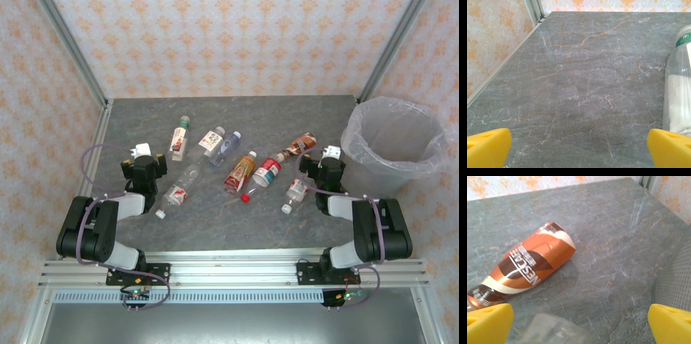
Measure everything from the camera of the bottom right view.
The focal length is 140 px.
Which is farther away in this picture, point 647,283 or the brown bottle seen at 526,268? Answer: Point 647,283.
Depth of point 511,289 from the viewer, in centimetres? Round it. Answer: 16 centimetres.
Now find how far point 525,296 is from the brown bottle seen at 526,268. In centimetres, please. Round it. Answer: 5 centimetres.
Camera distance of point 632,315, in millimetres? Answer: 165 millimetres.
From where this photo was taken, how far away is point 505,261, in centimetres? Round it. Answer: 16 centimetres.
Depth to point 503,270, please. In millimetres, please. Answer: 155 millimetres.
